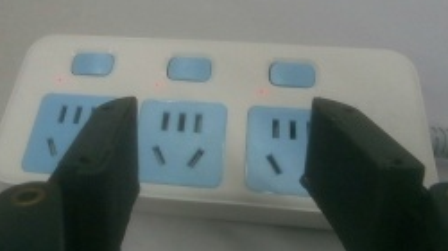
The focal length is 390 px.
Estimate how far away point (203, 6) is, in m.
0.218
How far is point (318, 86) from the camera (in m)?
0.155
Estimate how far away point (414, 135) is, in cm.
14.3
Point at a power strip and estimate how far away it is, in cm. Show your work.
Location: (224, 94)
Edges: (210, 217), (220, 42)
Size in the image = √((220 - 210)² + (217 - 42)²) = 175 px
Actual size ≈ 7.3 cm
Distance = focal length × actual size / size in the image = 390 × 7.3 / 175 = 16.3 cm
